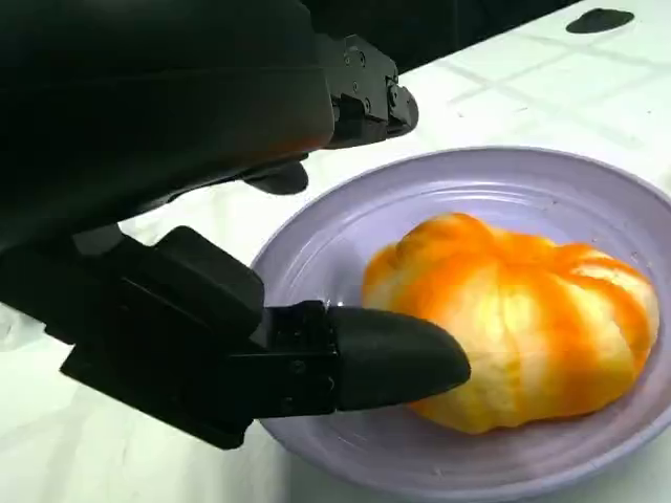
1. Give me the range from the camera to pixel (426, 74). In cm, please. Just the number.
46.1
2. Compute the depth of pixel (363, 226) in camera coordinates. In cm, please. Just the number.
25.7
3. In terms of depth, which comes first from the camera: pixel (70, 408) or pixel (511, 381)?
pixel (511, 381)
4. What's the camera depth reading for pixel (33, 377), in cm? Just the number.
25.9
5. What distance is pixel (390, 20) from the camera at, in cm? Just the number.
59.1
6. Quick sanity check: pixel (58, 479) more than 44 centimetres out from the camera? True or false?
False
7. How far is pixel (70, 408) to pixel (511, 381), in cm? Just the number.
23.2
